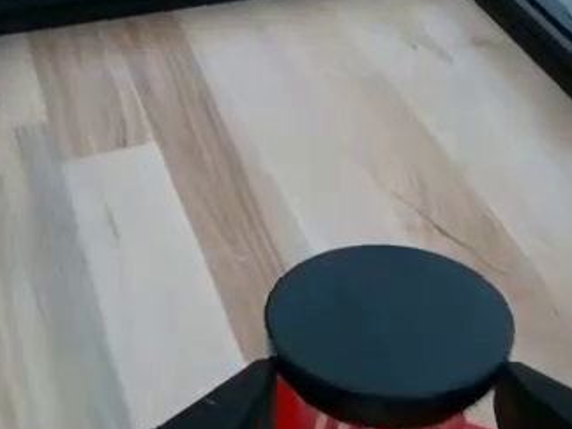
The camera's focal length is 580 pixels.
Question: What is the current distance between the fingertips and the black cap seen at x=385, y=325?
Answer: Around 1.3 centimetres to the black cap seen at x=385, y=325.

